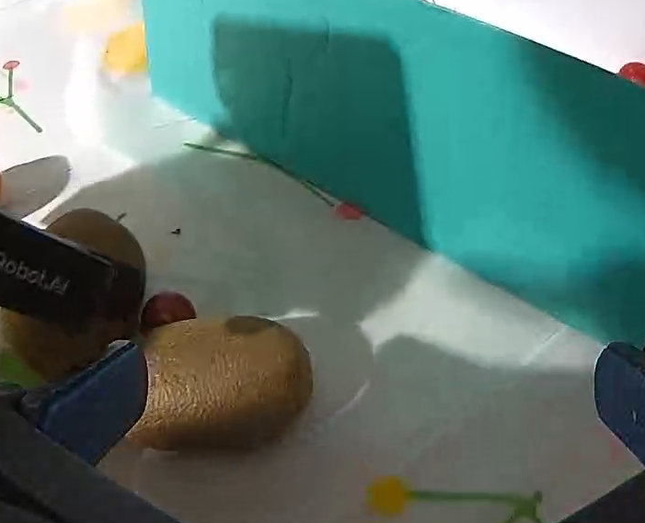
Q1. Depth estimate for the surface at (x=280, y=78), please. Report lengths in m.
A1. 0.289 m

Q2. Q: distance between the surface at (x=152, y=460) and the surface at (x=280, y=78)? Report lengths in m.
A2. 0.166 m

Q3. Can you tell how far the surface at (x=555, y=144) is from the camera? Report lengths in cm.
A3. 22.0 cm

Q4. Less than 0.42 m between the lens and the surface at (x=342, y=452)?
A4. Yes

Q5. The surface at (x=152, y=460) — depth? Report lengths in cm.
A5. 22.1 cm

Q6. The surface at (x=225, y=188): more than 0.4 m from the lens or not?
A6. No

